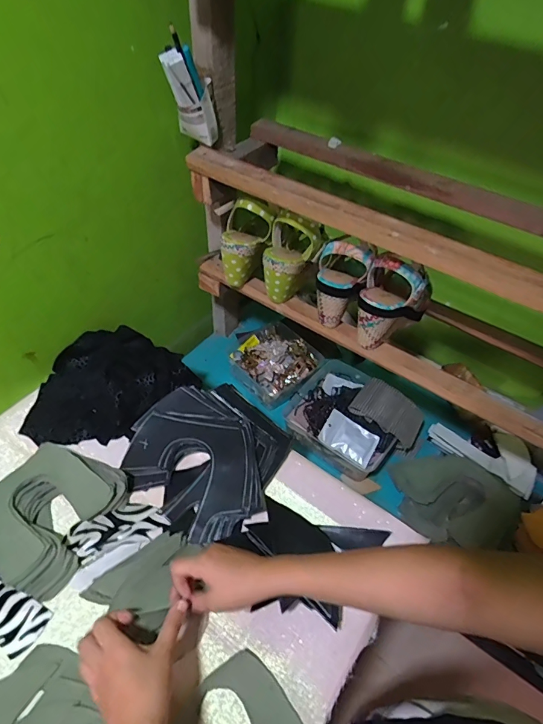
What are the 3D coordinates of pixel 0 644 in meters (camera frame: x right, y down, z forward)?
(-0.305, 0.318, 0.466)

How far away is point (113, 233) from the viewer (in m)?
0.684

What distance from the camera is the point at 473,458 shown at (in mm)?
764

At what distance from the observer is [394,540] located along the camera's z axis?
56.1 centimetres

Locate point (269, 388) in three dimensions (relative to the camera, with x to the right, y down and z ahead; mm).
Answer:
(-3, 53, 831)

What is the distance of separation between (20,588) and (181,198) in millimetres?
642

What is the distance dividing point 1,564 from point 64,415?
8.59 inches

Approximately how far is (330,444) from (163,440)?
0.290m

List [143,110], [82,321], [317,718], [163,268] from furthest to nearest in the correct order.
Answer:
1. [163,268]
2. [82,321]
3. [143,110]
4. [317,718]

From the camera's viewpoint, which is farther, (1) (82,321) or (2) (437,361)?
(2) (437,361)

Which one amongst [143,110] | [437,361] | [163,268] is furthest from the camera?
[437,361]

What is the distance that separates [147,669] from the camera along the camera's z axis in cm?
37.7

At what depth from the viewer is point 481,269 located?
0.469m

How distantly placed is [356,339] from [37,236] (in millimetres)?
477

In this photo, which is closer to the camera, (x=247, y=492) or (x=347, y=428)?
(x=247, y=492)

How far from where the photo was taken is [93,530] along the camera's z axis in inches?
21.48

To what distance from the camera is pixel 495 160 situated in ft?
2.260

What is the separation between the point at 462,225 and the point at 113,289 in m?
0.644

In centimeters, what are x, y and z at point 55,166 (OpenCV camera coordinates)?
(-28.7, -25.9, 54.8)

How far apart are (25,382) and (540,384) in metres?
0.989

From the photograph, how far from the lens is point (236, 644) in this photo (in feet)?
1.592

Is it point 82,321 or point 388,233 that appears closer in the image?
point 388,233

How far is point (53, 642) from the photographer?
0.470 meters
